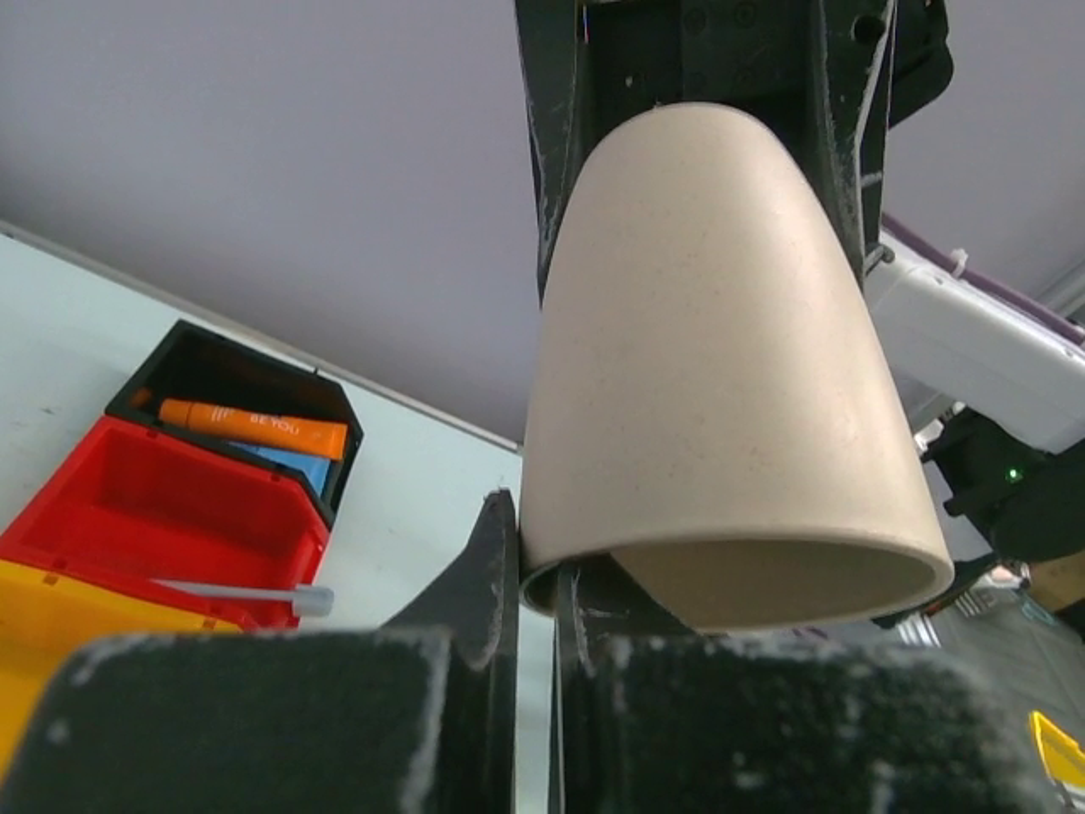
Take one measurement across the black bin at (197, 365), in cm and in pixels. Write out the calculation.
Actual size ≈ 18.2 cm
Edges: (145, 360), (351, 464)
Size in pixels = √((351 - 145)² + (464 - 360)²) = 231 px
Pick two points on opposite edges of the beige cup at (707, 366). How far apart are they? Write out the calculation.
Actual size ≈ 6.5 cm
Edges: (534, 379), (882, 354)
Size in pixels = √((882 - 534)² + (379 - 354)²) = 349 px
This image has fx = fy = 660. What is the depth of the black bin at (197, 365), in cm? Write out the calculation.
Distance from the camera = focal length × actual size / size in pixels = 660 × 18.2 / 231 = 52.0 cm
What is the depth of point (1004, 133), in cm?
60.8
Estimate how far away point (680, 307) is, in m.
0.12
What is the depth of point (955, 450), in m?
0.44
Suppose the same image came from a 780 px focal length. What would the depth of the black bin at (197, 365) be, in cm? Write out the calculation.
Distance from the camera = focal length × actual size / size in pixels = 780 × 18.2 / 231 = 61.5 cm
